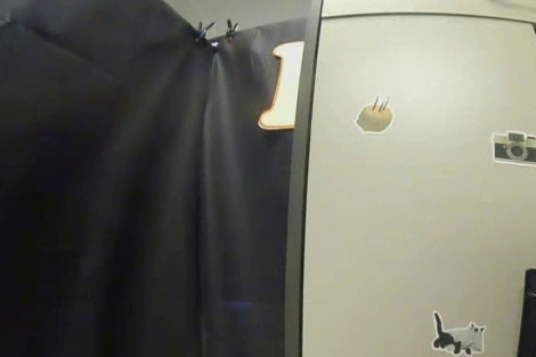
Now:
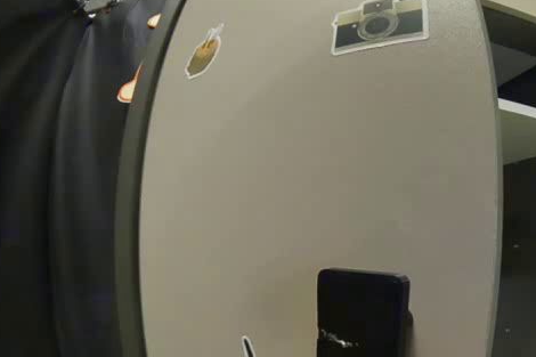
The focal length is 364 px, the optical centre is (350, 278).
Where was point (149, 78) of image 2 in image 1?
[304, 122]
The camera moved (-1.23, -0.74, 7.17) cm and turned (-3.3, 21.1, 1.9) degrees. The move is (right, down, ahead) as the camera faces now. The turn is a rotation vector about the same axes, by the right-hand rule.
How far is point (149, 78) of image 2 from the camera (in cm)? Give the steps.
Same point in image 1: (304, 122)
Lens distortion: too large to triangulate
Depth by eye: about 21.6 cm
